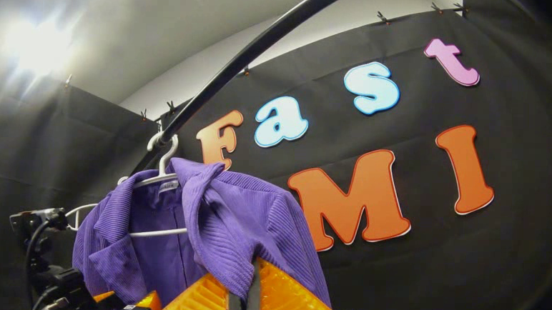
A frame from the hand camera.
(1) Out of pixel (x=177, y=41) and pixel (x=298, y=128), which is closer in?
Solution: pixel (x=298, y=128)
(2) Out of pixel (x=194, y=25) and pixel (x=65, y=263), which is closer in?
Solution: pixel (x=65, y=263)
(3) Out of pixel (x=169, y=18) and pixel (x=156, y=94), which is closer in?
Solution: pixel (x=169, y=18)
(4) Given 2 meters, is pixel (x=313, y=222) nearer the camera than that?
Solution: yes
(5) I want to know how far pixel (x=298, y=128) is from pixel (x=156, y=94). No need to be exact.
Solution: roughly 2.1 meters
(6) How far apart are pixel (x=194, y=25) and pixel (x=313, y=222) in real space, point to point? No need to be exact.
Solution: roughly 2.2 meters
(7) Taking depth into account, what's the distance between pixel (x=65, y=263) and pixel (x=177, y=41)? No need to be exact.
Solution: roughly 2.4 meters
